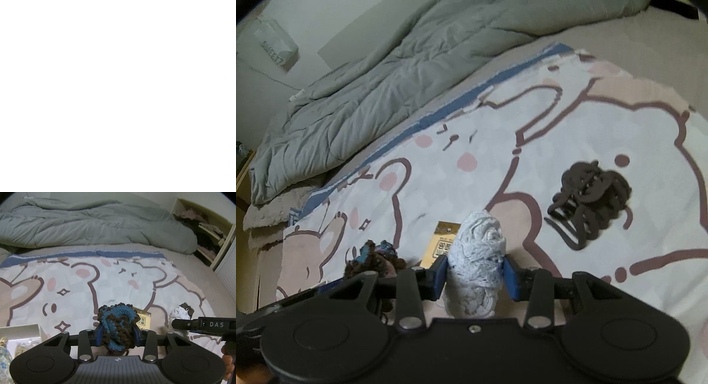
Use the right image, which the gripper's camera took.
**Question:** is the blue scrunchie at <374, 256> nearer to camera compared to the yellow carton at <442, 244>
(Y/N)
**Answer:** Y

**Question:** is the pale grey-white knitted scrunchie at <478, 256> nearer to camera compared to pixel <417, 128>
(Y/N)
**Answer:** Y

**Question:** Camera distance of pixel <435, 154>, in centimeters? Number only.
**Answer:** 37.4

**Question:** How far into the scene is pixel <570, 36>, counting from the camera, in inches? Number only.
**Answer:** 17.1

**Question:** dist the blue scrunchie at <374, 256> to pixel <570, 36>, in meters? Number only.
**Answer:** 0.676

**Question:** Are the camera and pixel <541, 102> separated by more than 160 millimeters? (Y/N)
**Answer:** Y

